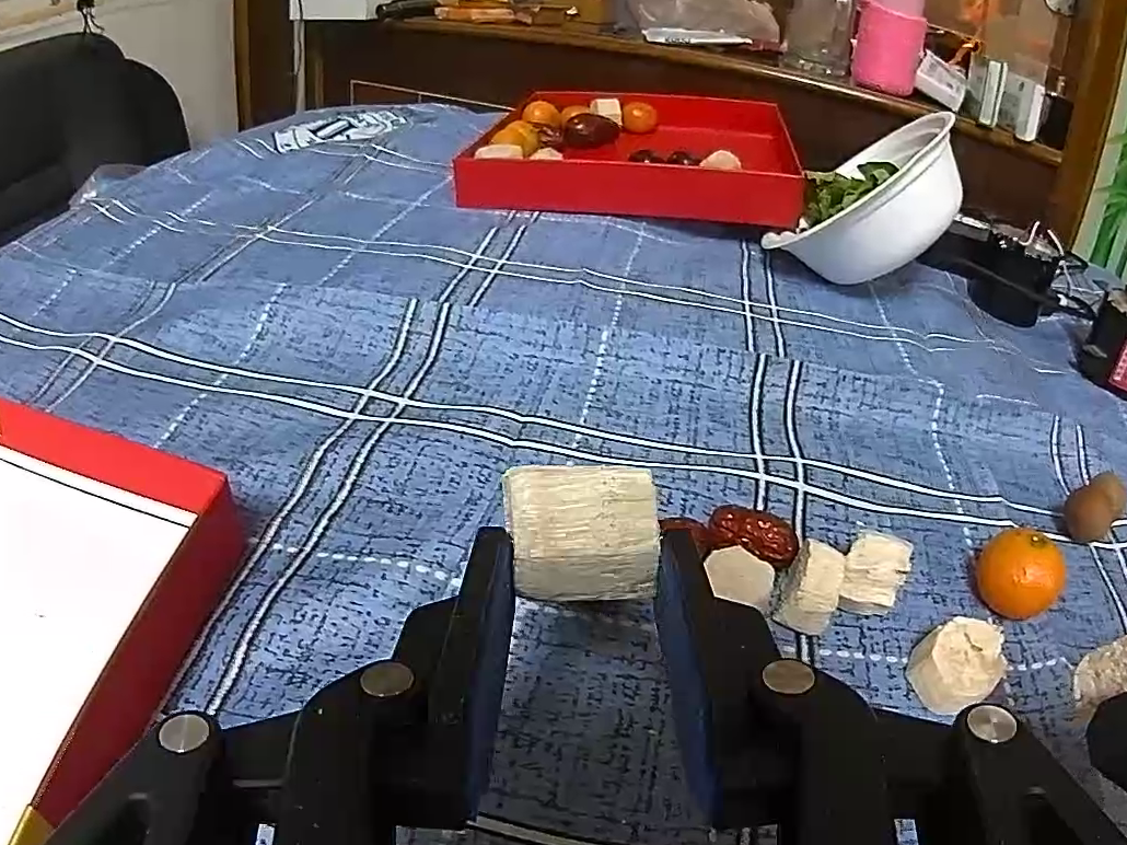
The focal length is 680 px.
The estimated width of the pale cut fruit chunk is 26 millimeters.
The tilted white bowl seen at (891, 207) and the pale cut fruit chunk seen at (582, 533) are 296 millimeters apart.
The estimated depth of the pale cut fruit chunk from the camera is 114 millimeters.
